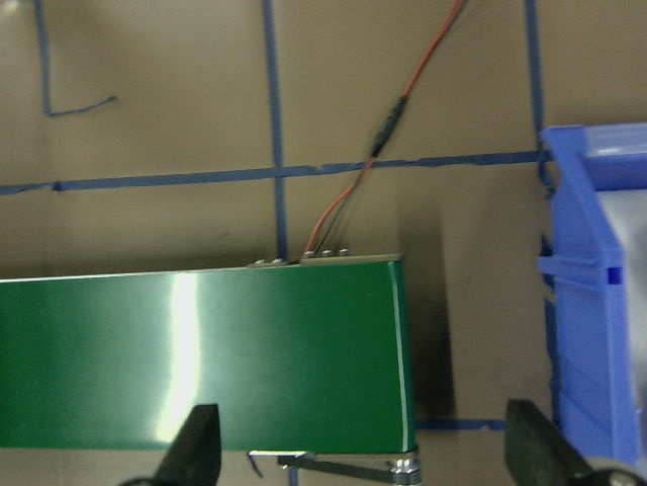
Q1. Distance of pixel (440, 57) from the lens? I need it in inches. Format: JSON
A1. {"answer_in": 16.8}

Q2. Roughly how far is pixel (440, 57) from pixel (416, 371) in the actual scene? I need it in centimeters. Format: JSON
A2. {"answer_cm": 28.7}

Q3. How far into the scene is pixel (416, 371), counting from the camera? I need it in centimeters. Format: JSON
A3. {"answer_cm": 43.2}

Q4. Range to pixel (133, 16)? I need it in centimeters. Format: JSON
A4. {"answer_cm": 46.9}

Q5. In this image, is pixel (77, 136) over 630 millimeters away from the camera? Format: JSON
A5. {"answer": false}

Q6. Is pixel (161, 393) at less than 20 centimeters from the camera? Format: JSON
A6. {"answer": false}

